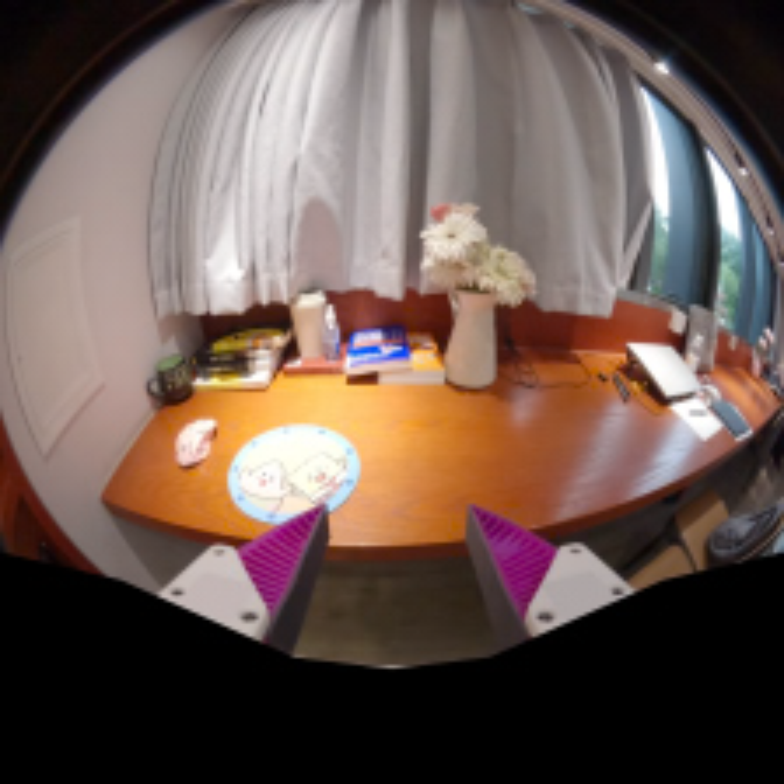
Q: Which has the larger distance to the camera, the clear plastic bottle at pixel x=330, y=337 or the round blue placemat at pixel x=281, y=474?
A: the clear plastic bottle
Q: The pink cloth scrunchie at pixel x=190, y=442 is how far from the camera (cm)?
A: ~45.0 cm
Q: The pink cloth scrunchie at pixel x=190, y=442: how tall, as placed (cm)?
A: ~3.8 cm
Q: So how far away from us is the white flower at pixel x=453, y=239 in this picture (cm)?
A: ~49.4 cm
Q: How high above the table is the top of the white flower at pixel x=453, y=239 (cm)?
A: ~36.3 cm
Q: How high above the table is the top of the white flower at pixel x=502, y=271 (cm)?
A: ~30.3 cm
